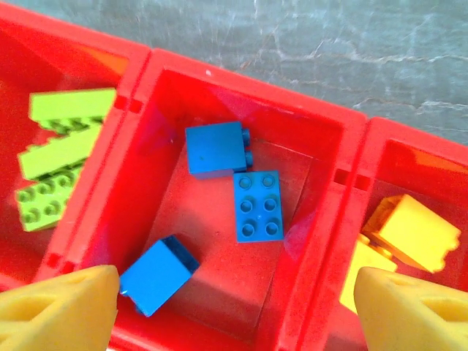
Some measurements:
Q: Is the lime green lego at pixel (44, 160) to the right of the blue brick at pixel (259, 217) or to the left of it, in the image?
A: Left
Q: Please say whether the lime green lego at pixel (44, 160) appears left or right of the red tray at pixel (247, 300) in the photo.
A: Left
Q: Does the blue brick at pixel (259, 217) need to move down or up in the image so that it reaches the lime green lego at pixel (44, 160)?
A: Up
